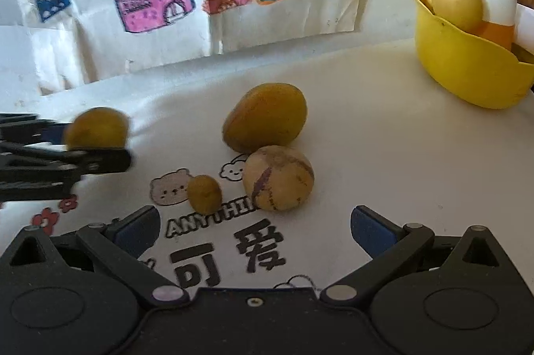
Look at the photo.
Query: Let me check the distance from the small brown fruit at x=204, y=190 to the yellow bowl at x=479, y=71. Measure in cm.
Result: about 29cm
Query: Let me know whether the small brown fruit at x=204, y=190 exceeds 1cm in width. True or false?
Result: true
